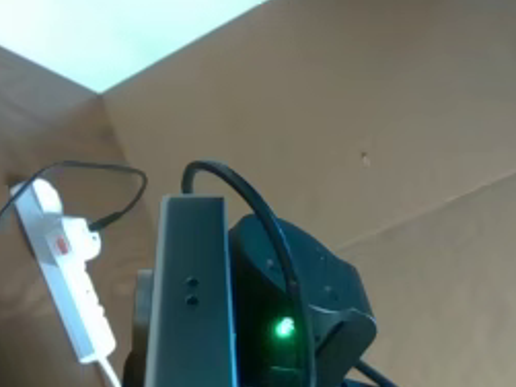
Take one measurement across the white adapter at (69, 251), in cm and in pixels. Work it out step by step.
True span ≈ 20.3 cm
Opposite edges: (39, 179), (110, 350)
Span in pixels = √((110 - 39)² + (350 - 179)²) = 185 px
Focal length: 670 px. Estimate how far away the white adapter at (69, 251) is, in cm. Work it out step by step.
Distance from the camera = focal length × true span / span in pixels = 670 × 20.3 / 185 = 73.5 cm
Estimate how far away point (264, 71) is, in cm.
105.9
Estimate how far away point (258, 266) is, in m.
0.250
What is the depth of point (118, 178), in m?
1.079
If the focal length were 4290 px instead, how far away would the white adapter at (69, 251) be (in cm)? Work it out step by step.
Distance from the camera = focal length × true span / span in pixels = 4290 × 20.3 / 185 = 470.7 cm
